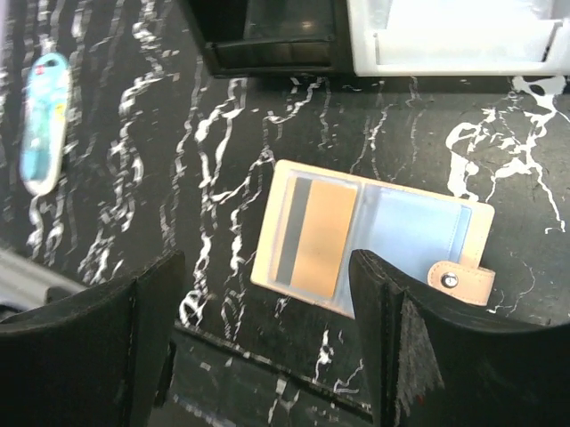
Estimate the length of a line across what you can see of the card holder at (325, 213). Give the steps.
Physical size ≈ 16.8 cm
Edge pixels: (262, 226), (493, 276)
Size in pixels = sqrt((493 - 262)^2 + (276 - 226)^2) = 236 px
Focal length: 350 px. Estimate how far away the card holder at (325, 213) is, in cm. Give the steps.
Depth = focal length * physical size / size in pixels = 350 * 16.8 / 236 = 24.9 cm
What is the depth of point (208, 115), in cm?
32.0
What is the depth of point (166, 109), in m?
0.342
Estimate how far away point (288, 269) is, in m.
0.280
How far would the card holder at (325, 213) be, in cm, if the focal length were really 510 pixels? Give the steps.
Depth = focal length * physical size / size in pixels = 510 * 16.8 / 236 = 36.3 cm
